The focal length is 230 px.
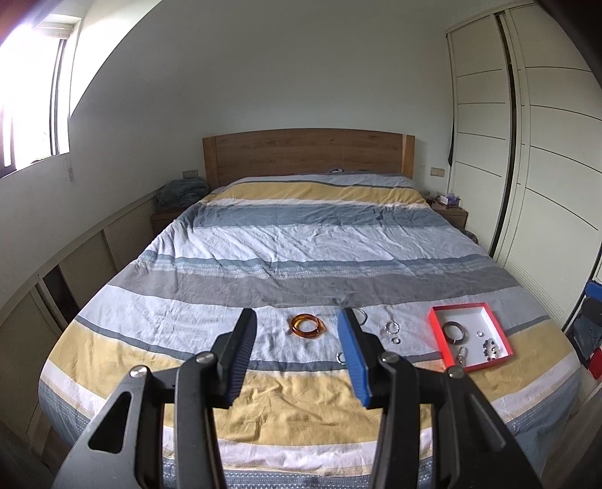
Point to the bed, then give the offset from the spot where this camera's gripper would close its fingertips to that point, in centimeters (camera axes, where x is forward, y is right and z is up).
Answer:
(301, 240), offset (85.8, 1.4, 8.8)

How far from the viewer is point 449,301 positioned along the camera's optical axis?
1.933 ft

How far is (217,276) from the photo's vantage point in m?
0.753

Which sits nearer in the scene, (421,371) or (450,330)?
(421,371)

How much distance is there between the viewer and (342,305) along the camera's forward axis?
0.617 meters

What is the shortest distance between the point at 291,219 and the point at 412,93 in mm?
1695

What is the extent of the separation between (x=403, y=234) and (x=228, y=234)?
0.840 meters

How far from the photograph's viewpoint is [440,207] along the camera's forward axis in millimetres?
1718

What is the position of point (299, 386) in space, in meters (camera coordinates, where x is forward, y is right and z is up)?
(0.411, 0.003, -0.267)

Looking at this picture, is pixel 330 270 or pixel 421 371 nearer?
pixel 421 371

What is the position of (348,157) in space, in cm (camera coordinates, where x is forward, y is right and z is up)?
(180.0, 42.3, 80.8)

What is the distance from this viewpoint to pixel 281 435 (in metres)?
0.313

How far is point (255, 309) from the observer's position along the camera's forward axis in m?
0.609

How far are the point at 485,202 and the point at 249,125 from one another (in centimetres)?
209.3

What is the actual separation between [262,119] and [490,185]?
1.967 metres

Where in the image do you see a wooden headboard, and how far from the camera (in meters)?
[309,154], 1.798 meters

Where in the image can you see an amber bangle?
(307, 325)

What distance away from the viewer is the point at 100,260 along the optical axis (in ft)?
3.703

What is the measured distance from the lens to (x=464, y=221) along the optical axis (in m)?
1.687

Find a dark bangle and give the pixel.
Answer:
(454, 331)

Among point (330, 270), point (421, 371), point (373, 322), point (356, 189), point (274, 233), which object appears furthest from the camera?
point (356, 189)
